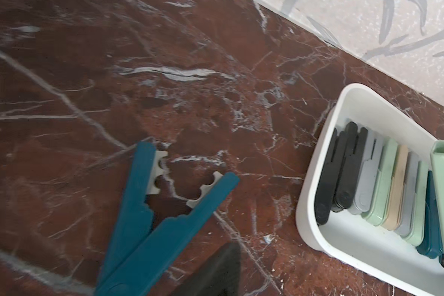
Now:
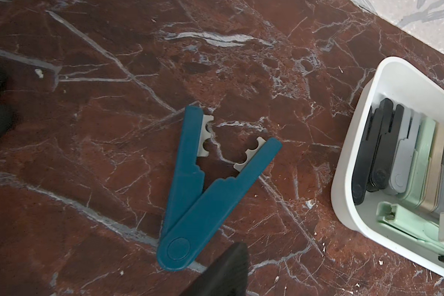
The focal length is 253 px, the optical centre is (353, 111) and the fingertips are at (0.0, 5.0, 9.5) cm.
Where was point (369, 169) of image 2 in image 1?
[333, 190]
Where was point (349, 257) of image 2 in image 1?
[309, 293]
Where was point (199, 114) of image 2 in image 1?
[152, 149]
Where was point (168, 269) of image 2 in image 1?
out of view
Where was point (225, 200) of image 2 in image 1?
[175, 239]
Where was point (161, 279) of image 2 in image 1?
out of view
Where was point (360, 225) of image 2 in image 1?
[324, 245]
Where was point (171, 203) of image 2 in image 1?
[113, 246]
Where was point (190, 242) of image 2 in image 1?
[132, 288]
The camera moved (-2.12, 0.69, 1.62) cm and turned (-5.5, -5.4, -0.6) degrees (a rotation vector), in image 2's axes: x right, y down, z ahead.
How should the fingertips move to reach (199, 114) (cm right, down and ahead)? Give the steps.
Match in image 1: (152, 149)
Lens distortion: small
With the camera's turn undone = (152, 149) rotated by (5.5, 5.4, 0.6) degrees = (190, 121)
Parallax in x = 190 − 199 = -9 px, too small to triangulate
Estimated depth ≈ 26.5 cm
Right of the camera = (x − centre x) × depth / focal length = (199 − 353) × 26.5 / 253 = -16.1 cm
Down from the camera = (y − centre y) × depth / focal length = (114 − 111) × 26.5 / 253 = 0.3 cm
From the fingertips = (right, down, depth) − fingertips = (-16.1, 0.3, 26.5) − (0.0, 5.0, 9.5) = (-16.1, -4.7, 17.0) cm
If I closed now, would that point be between the fingertips? no
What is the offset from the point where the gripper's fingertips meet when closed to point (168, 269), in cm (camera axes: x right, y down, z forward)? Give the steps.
Match in image 1: out of view, so can't triangulate
Estimated depth ≈ 20.6 cm
Right of the camera ≈ -15.1 cm
Down from the camera ≈ 12.0 cm
From the fingertips = (right, down, depth) − fingertips = (-15.1, 12.0, 20.6) − (0.0, 5.0, 9.5) = (-15.1, 7.0, 11.1) cm
If I closed now, would that point be between the fingertips? no
